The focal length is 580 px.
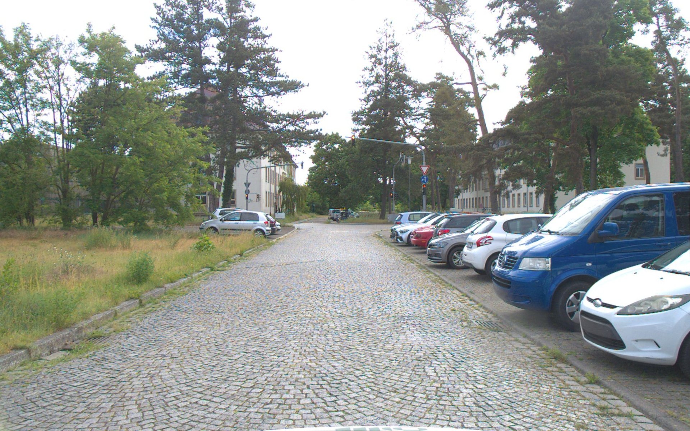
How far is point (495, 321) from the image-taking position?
8879mm

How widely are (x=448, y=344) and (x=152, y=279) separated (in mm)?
6991

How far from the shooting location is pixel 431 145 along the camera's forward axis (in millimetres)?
64861

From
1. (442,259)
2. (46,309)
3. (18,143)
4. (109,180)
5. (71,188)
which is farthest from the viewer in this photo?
(71,188)

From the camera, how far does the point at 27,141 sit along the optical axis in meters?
26.3

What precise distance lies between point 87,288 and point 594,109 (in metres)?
26.4

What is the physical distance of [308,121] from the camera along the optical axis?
175 feet

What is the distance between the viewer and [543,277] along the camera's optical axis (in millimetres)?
8004

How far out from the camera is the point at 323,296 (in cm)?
1041

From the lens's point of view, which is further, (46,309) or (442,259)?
(442,259)

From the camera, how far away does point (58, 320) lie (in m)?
7.59

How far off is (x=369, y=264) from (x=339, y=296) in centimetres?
660

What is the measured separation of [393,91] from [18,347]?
2834 inches

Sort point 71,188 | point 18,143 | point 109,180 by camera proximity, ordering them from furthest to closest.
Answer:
point 71,188 > point 109,180 > point 18,143

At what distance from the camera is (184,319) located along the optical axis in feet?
27.8

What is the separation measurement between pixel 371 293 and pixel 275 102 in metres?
44.8

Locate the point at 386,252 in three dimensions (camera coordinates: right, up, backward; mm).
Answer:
(1346, -1464, -22094)

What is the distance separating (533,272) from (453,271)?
7.37 meters

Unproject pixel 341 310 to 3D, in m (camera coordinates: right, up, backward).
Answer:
(-0.14, -1.46, -9.02)

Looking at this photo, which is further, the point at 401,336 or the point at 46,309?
the point at 46,309

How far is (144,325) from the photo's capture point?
8.30m

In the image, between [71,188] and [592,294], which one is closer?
[592,294]

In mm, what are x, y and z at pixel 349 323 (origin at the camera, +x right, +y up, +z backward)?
(-21, -1481, -8123)
